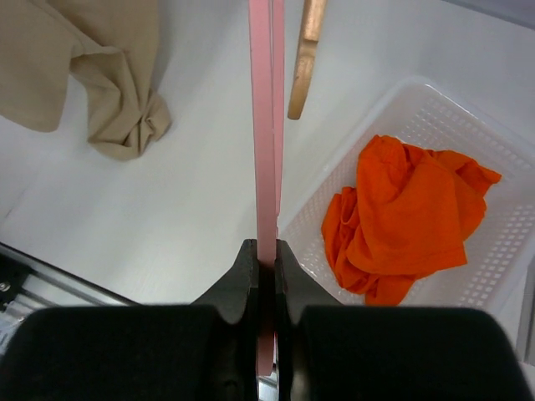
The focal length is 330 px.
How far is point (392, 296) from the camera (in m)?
0.444
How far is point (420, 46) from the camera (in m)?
0.590
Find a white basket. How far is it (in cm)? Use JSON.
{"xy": [415, 113], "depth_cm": 48.6}
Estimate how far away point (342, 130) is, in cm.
54.8
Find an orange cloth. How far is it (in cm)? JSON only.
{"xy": [394, 230], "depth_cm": 40.2}
